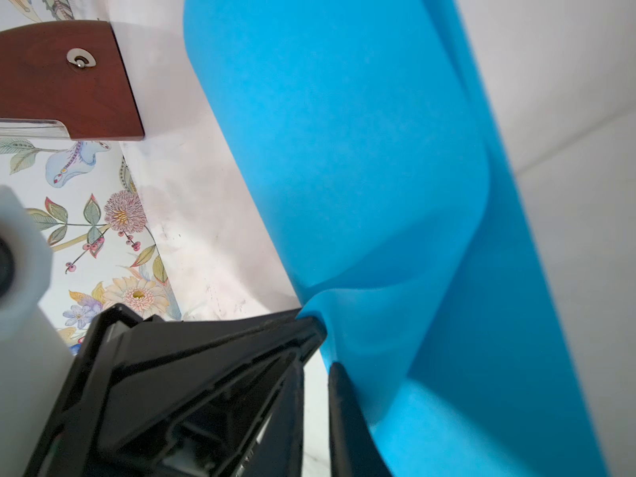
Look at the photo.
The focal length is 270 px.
Q: The brown wooden metronome seen at (35, 78) — depth?
A. 9.2 inches
B. 2.4 inches
C. 4.7 inches
D. 1.2 inches
A: A
Q: Depth of the spot at (120, 426) minus depth of the spot at (584, 108)?
A. 1.8 inches
B. 1.0 inches
A: A
Q: In this picture, how far from the camera is the spot at (292, 371)?
A. 3.4 inches
B. 7.5 inches
A: A
Q: Has the spot at (159, 402) got more than 1.5 inches of space between it and the camera?
A. Yes
B. No
A: A
Q: Figure out whether the spot at (115, 170) or the spot at (56, 365) is nearer the camera.
A. the spot at (56, 365)
B. the spot at (115, 170)
A: A
Q: I'm wondering how far the spot at (120, 426) is from the brown wooden metronome seen at (35, 78).
A. 21.6 inches
B. 38.1 inches
C. 12.3 inches
D. 7.0 inches
A: C
